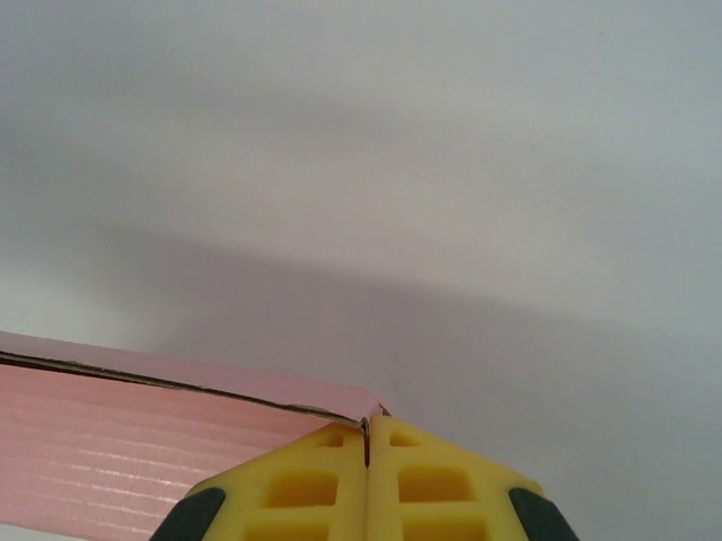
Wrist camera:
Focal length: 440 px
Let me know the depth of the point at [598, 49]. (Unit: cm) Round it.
Around 29 centimetres.
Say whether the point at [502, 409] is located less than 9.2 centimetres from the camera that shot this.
No.
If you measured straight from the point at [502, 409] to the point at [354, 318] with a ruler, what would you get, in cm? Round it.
Around 8 centimetres.
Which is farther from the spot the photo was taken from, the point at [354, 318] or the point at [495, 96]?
The point at [495, 96].
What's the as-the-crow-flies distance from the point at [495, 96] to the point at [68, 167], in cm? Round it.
Around 28 centimetres.
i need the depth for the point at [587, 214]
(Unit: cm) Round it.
Around 24 centimetres.
